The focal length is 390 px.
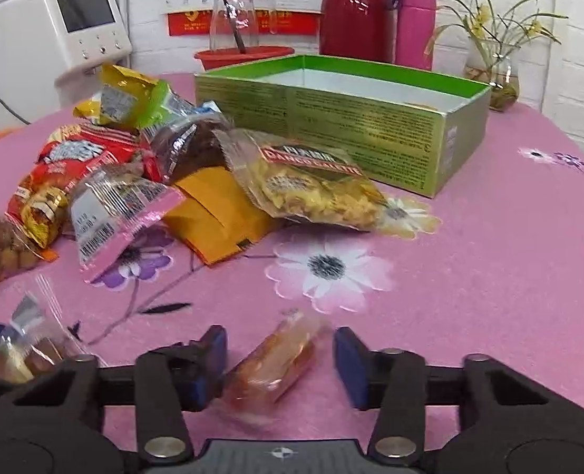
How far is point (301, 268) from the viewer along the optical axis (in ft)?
0.744

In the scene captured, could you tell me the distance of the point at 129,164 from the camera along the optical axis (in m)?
0.270

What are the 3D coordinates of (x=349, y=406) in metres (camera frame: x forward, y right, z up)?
(0.149, 0.024, -0.069)

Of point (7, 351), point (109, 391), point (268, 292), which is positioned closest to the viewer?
point (109, 391)

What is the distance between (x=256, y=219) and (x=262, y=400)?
13.2 centimetres

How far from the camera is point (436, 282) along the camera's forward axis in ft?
0.706

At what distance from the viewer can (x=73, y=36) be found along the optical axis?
2.208ft

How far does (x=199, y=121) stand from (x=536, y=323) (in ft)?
0.887

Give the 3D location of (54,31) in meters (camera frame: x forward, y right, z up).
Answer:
(0.631, -0.498, 0.435)

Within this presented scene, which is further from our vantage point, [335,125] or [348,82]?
[348,82]

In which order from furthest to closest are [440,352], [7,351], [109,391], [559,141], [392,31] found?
[392,31], [559,141], [440,352], [7,351], [109,391]

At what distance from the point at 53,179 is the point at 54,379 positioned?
24.0 centimetres

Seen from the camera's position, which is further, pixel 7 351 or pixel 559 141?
pixel 559 141

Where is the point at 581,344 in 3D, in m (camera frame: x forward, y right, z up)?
(0.165, 0.158, -0.058)

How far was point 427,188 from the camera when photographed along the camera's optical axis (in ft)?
0.976

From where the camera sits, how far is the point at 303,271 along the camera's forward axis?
224 millimetres

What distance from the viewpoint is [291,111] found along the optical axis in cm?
34.4

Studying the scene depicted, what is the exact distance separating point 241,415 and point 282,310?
6.5 centimetres

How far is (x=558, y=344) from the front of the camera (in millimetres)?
168

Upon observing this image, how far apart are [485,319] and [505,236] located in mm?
96

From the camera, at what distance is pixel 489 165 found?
1.201ft

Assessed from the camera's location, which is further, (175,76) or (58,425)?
(175,76)

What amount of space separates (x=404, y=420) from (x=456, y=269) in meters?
0.177
